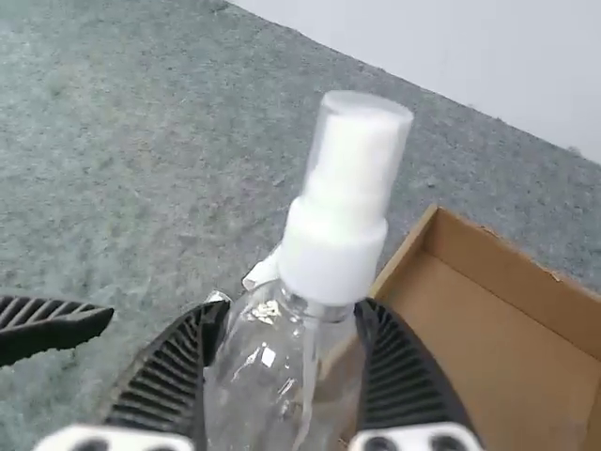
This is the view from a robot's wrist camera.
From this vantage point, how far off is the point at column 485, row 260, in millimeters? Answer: 356 mm
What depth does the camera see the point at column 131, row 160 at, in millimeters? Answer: 416 mm
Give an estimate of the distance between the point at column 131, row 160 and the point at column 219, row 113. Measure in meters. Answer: 0.110 m
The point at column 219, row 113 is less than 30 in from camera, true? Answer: Yes
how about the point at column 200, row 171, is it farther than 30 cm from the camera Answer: Yes
